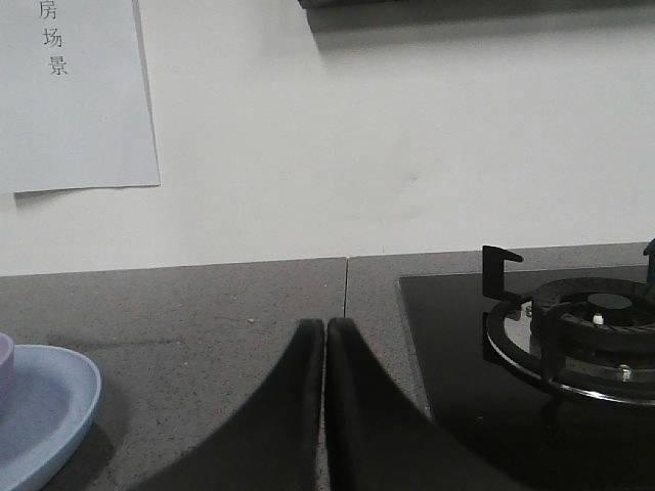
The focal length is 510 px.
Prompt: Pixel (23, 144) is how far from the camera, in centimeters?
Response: 63.3 cm

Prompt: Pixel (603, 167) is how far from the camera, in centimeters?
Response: 62.3 cm

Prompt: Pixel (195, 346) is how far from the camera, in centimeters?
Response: 44.9 cm

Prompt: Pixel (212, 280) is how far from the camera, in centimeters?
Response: 61.0 cm

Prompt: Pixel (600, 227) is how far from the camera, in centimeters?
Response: 64.2 cm

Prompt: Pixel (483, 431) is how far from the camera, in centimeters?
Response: 30.2 cm

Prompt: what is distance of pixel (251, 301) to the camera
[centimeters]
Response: 54.1 cm

